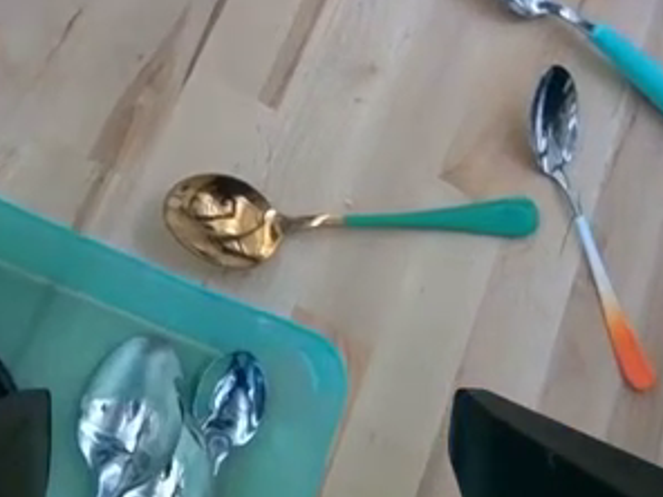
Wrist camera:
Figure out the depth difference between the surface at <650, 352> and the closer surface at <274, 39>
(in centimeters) ~6.2 cm
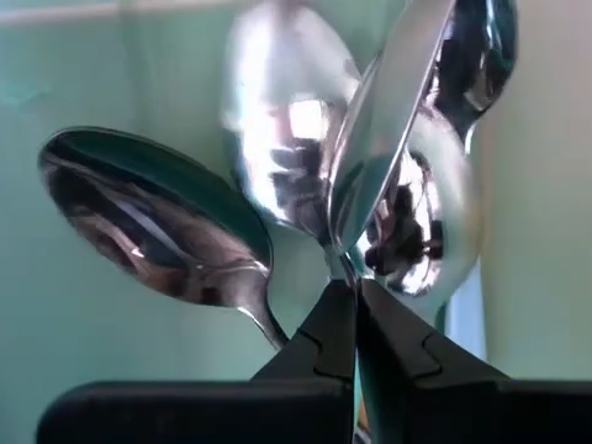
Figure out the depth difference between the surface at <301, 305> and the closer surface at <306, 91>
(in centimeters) ~2.5 cm
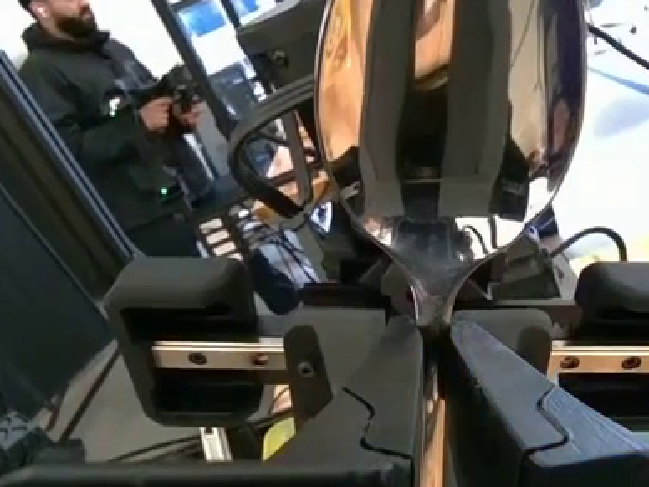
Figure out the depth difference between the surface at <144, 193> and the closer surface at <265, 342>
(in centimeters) ~155.5 cm
